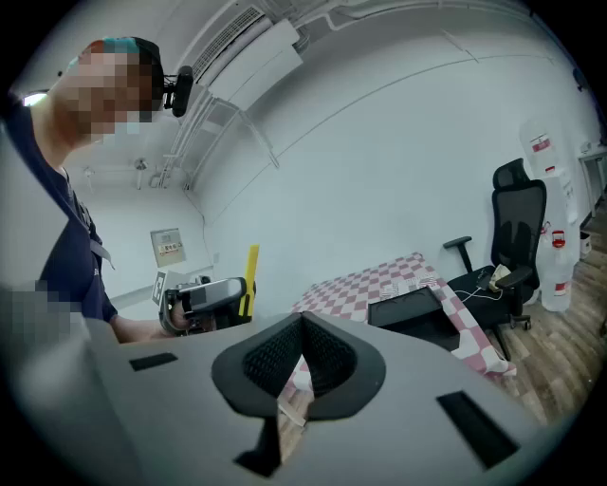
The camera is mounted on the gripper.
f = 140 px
Judging from the image, how far is the box near (x=407, y=308) from the surface at (x=292, y=182)? Roughly is fine. ~1.31 m
Judging from the image, how far is the surface at (x=412, y=239) from the surface at (x=177, y=312)? Roughly is fine. ~1.30 m
Judging from the image, how far is the surface at (x=348, y=223) from the surface at (x=332, y=296)? Roughly is fine. ~0.60 m
Judging from the image, how far is the surface at (x=221, y=123) from the surface at (x=201, y=254)? Roughly is fine. ~1.98 m
